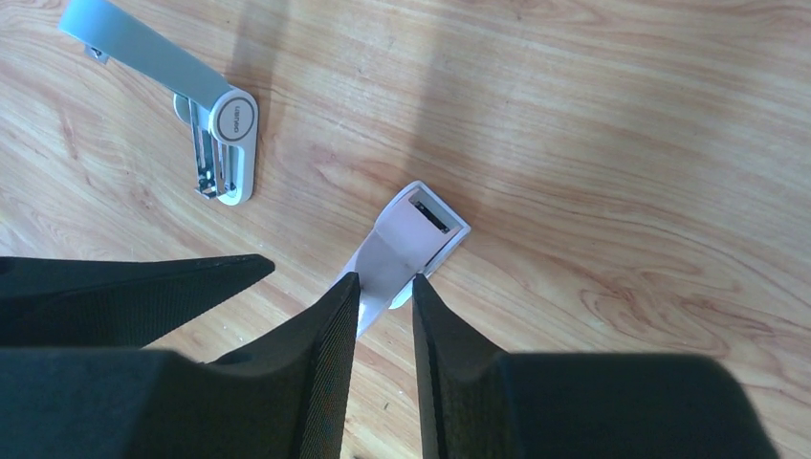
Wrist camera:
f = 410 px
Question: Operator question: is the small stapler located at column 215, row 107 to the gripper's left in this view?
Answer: yep

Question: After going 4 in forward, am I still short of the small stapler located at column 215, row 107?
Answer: nope

